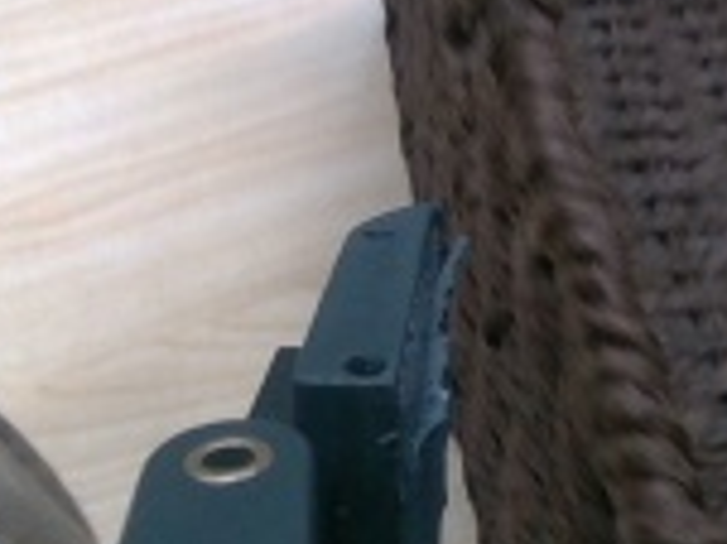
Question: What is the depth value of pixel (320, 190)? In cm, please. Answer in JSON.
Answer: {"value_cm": 27.5}

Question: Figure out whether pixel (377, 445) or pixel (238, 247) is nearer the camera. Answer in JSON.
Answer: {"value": "pixel (377, 445)"}

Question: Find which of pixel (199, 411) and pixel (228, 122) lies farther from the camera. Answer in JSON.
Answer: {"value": "pixel (228, 122)"}

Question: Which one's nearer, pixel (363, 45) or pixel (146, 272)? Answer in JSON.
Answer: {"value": "pixel (146, 272)"}

